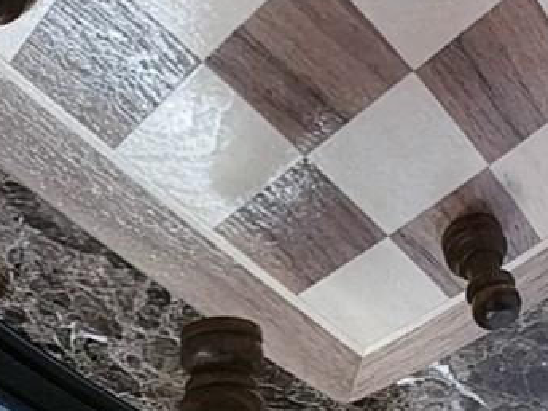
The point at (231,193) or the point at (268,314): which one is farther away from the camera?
the point at (268,314)
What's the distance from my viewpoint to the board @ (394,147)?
11.7 centimeters
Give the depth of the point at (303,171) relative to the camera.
12.1 centimeters
